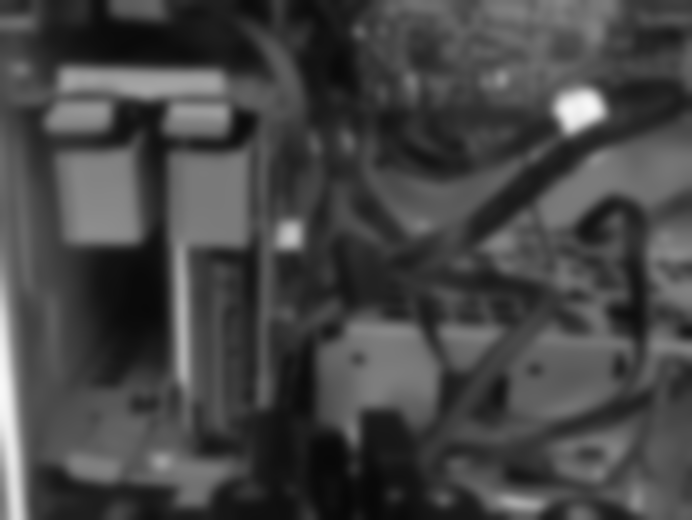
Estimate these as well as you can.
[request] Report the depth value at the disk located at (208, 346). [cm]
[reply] 22.9cm.
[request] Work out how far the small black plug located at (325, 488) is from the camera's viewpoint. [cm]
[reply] 14.6cm.
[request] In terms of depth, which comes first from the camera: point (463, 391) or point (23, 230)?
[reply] Point (23, 230).
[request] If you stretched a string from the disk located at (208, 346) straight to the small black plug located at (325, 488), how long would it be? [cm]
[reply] 9.2cm.
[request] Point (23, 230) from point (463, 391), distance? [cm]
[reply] 14.8cm.
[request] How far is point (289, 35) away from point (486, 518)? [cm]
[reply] 18.0cm.
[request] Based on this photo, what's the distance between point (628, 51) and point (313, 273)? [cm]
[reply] 15.8cm.
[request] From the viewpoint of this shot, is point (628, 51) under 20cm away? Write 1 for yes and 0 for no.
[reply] 0
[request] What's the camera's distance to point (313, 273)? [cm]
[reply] 28.3cm.
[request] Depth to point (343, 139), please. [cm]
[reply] 23.7cm.
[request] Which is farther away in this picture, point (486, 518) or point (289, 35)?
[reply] Point (289, 35).
